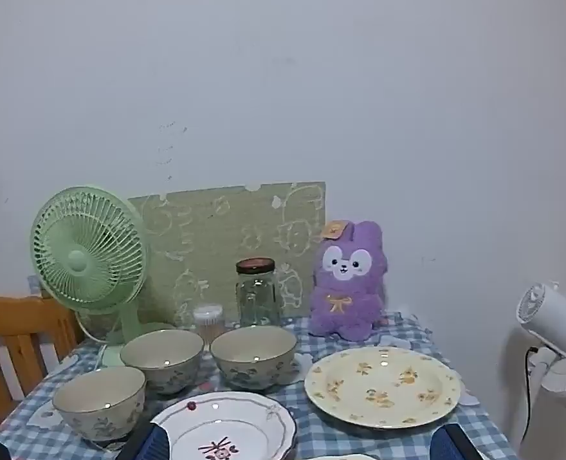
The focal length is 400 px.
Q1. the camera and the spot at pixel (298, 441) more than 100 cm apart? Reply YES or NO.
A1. NO

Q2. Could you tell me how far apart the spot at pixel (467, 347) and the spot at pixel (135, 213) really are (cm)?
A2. 75.3

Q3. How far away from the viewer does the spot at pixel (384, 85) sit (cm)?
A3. 74.5

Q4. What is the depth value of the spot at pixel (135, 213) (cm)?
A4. 57.6

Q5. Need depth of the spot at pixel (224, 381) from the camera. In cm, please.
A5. 56.2

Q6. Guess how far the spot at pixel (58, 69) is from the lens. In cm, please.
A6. 72.8

